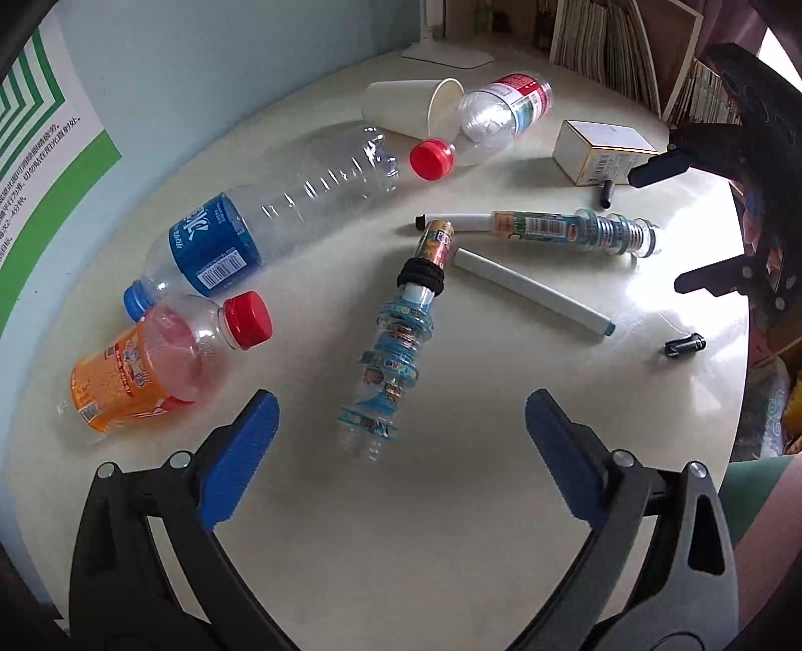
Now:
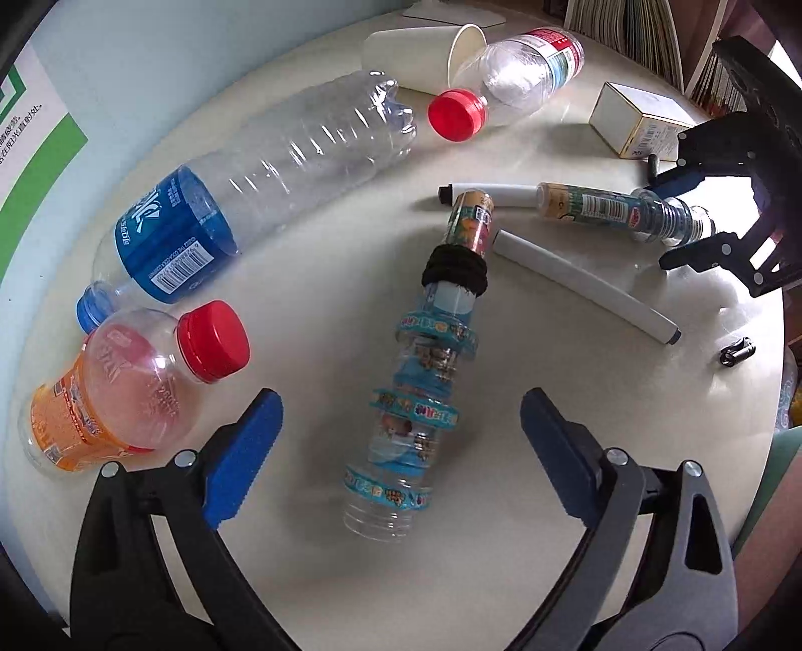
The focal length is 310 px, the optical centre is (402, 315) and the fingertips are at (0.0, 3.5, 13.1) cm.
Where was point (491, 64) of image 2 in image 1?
[466, 112]
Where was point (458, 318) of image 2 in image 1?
[420, 307]
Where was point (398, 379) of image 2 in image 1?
[376, 346]
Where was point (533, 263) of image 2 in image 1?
[484, 272]
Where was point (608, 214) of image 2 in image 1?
[549, 231]
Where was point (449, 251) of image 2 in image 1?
[415, 262]
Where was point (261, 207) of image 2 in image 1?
[283, 229]
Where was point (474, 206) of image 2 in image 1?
[437, 231]
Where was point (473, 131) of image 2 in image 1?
[443, 172]
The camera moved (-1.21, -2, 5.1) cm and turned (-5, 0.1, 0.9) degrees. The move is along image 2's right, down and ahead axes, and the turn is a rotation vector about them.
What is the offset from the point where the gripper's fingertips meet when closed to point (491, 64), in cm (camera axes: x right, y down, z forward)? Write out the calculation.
Same point in image 1: (466, 112)
Lens distortion: too large to triangulate
Estimated depth ≈ 14.4 cm
Right of the camera ≈ 5.8 cm
Down from the camera ≈ -16.3 cm
Offset = (right, down, depth) − fingertips = (5.8, -16.3, 14.4) − (0.0, 3.5, 13.1) = (5.8, -19.8, 1.3) cm
Is that point where the fingertips would close? no
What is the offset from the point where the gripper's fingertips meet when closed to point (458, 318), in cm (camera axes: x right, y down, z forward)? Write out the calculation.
Same point in image 1: (420, 307)
Lens distortion: small
With the camera's turn undone = (420, 307) rotated by (5, -0.1, -0.9) degrees = (419, 280)
Disparity in x = 419 − 458 = -39 px
Pixels from centre = 419 − 402 = 17 px
Depth = (focal length × move right − pixels from centre × move ahead) ÷ disparity = (310 × (-1.21) − 17 × 5.1) ÷ (-39) = (-375.1 − 86.7) ÷ (-39) = -461.8 ÷ (-39) = 11.8 cm
Right of the camera = (x − centre x) × depth ÷ focal length = (458 − 402) × 11.8 ÷ 310 = 2.1 cm
Down from the camera = (y − centre y) × depth ÷ focal length = (318 − 315) × 11.8 ÷ 310 = 0.1 cm
Offset = (right, down, depth) − fingertips = (2.1, 0.1, 11.8) − (0.0, 3.5, 13.1) = (2.1, -3.4, -1.3) cm
Is that point where the fingertips would close? no
